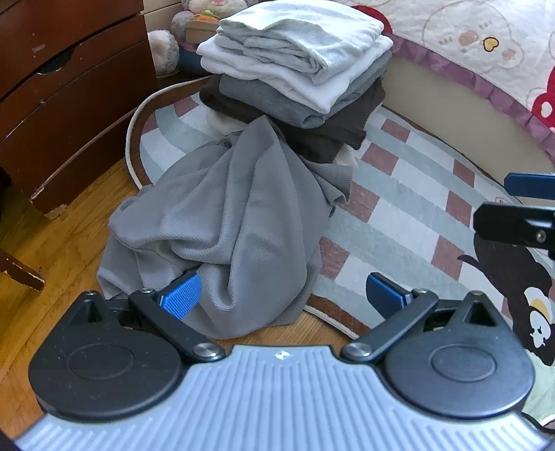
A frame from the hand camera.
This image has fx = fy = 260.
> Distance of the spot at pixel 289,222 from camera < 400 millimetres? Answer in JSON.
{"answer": true}
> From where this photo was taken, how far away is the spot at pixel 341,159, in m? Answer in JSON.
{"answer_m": 0.381}
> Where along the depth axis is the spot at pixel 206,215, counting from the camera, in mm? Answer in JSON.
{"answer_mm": 295}
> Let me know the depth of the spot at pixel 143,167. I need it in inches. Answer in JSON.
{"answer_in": 16.9}
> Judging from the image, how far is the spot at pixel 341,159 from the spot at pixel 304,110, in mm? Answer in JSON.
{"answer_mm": 105}
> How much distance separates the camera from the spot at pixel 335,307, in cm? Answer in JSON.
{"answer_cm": 33.0}
